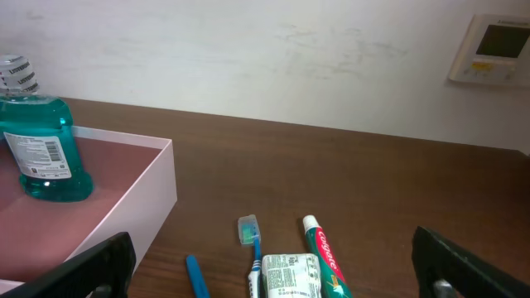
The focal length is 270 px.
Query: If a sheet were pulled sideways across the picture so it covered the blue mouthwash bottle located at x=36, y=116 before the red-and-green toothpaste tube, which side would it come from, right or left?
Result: left
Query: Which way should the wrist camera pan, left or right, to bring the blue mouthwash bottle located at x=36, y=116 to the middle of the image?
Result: left
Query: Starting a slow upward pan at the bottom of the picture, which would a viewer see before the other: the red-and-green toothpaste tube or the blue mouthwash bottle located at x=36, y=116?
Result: the red-and-green toothpaste tube
